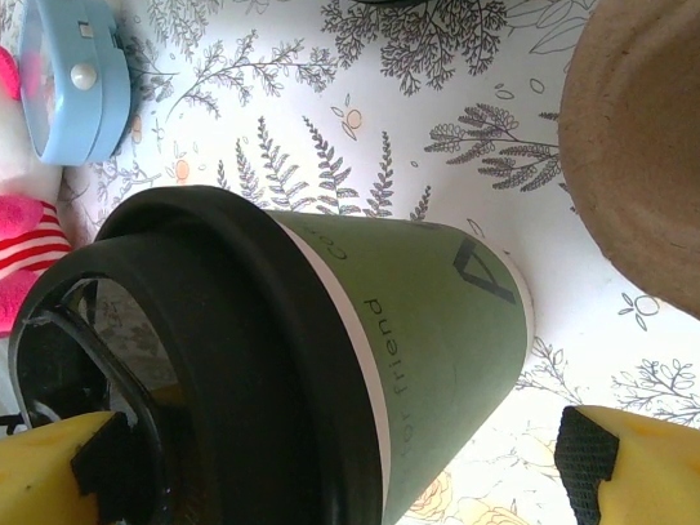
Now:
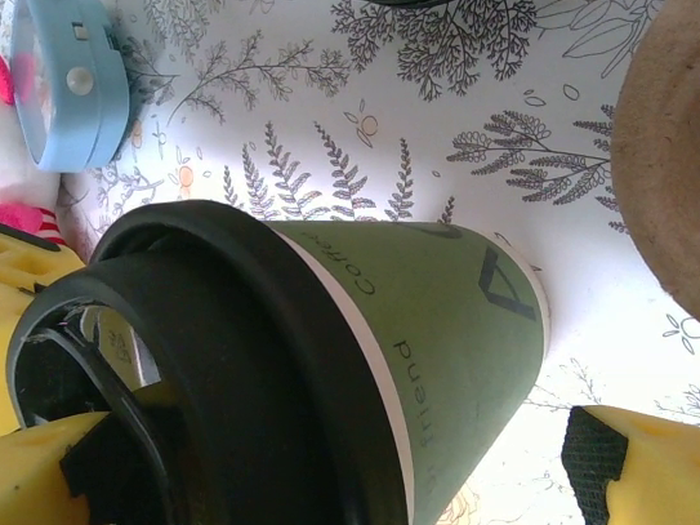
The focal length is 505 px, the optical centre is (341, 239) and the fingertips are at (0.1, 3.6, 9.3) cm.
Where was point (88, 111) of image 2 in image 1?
[90, 107]
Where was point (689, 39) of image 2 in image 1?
[623, 27]
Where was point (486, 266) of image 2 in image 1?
[462, 251]
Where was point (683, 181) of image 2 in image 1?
[622, 157]
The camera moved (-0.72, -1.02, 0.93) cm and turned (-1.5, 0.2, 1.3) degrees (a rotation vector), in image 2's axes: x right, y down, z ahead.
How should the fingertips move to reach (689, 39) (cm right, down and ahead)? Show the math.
Match in image 1: (623, 27)
Lens distortion: small
Without the rotation = (623, 27) rotated by (1.5, -0.2, -1.3) degrees = (619, 5)
Parallax in x = 619 - 689 = -70 px
Pixels from centre = 619 - 341 = 278 px
Depth = (focal length * move right - pixels from centre * move ahead) / parallax = (505 * (-0.72) - 278 * 0.93) / (-70) = (-363.6 - 258.54) / (-70) = -622.14 / (-70) = 8.9 cm
Right of the camera = (x - centre x) * depth / focal length = (689 - 341) * 8.9 / 505 = 6.1 cm
Down from the camera = (y - centre y) * depth / focal length = (39 - 239) * 8.9 / 505 = -3.5 cm
Offset = (right, down, depth) - fingertips = (6.1, -3.5, 8.9) - (0.1, 3.6, 9.3) = (6.0, -7.1, -0.4) cm
Between the fingers? no
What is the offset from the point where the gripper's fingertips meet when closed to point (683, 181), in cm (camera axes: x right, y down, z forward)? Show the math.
Match in image 1: (622, 157)
Lens distortion: small
Without the rotation = (622, 157) rotated by (1.5, -0.2, -1.3) degrees = (619, 137)
Parallax in x = 619 - 683 = -64 px
Pixels from centre = 619 - 341 = 278 px
Depth = (focal length * move right - pixels from centre * move ahead) / parallax = (505 * (-0.72) - 278 * 0.93) / (-64) = (-363.6 - 258.54) / (-64) = -622.14 / (-64) = 9.7 cm
Right of the camera = (x - centre x) * depth / focal length = (683 - 341) * 9.7 / 505 = 6.6 cm
Down from the camera = (y - centre y) * depth / focal length = (181 - 239) * 9.7 / 505 = -1.1 cm
Offset = (right, down, depth) - fingertips = (6.6, -1.1, 9.7) - (0.1, 3.6, 9.3) = (6.5, -4.7, 0.4) cm
Between the fingers? no
